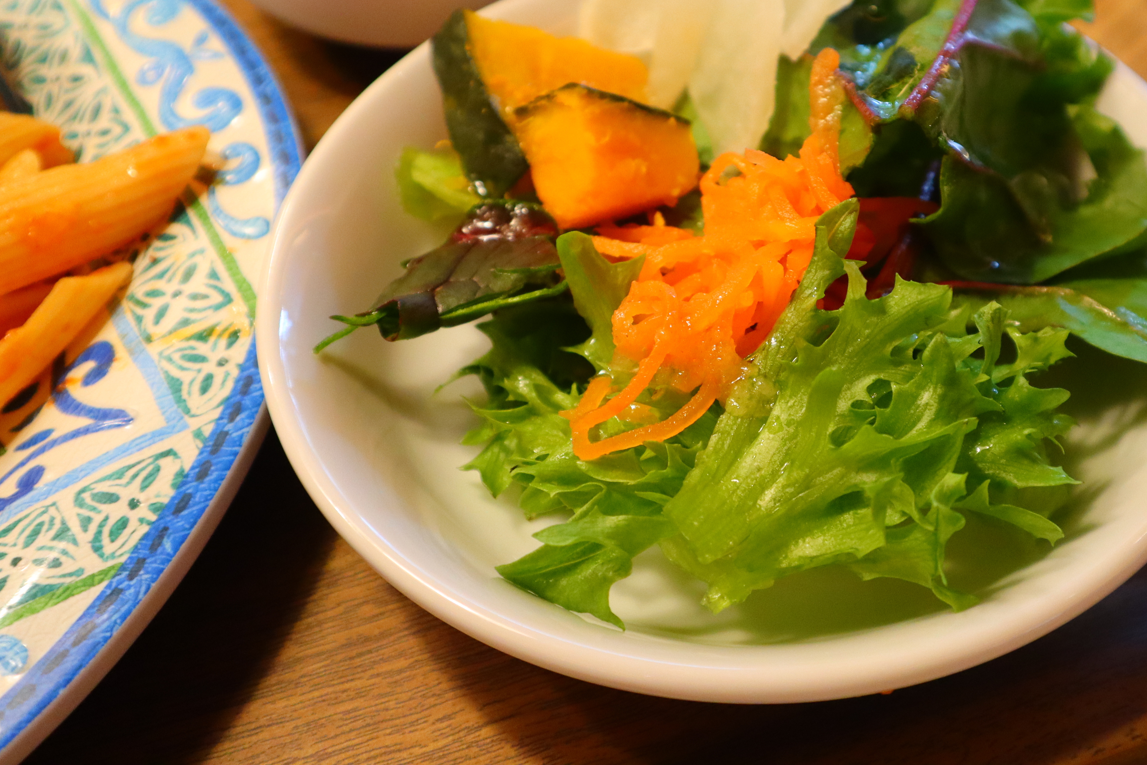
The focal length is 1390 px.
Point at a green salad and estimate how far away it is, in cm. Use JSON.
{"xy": [792, 251], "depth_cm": 20.5}
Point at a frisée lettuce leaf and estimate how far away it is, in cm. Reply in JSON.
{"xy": [782, 439], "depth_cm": 19.4}
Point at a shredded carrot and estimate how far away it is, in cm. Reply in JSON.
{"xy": [716, 277], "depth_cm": 20.6}
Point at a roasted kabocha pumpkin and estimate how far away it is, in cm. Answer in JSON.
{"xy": [604, 155], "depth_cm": 22.4}
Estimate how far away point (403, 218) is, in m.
0.242
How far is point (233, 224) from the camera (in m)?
0.243
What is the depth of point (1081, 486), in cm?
20.6
